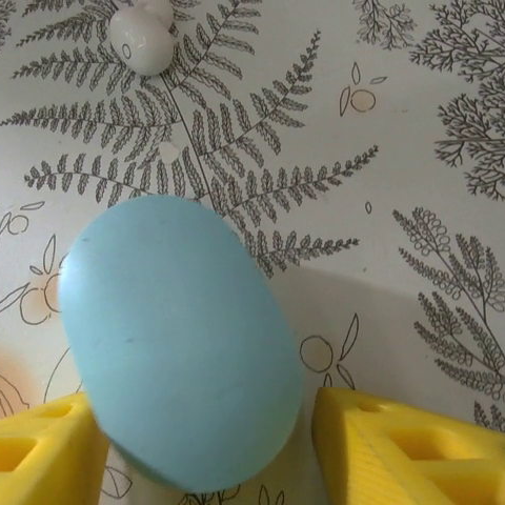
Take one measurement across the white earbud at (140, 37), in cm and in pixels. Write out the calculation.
True size ~ 1.8 cm
Endpoints: (110, 37), (172, 37)
Size in pixels = 172 - 110 = 62 px
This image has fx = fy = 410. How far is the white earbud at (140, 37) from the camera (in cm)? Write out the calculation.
Depth = focal length * true size / size in pixels = 410 * 1.8 / 62 = 11.9 cm
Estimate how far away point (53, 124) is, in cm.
12.5
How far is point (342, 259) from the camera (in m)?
0.105
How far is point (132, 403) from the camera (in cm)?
6.7
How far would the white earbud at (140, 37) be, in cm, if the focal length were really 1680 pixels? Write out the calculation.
Depth = focal length * true size / size in pixels = 1680 * 1.8 / 62 = 48.8 cm
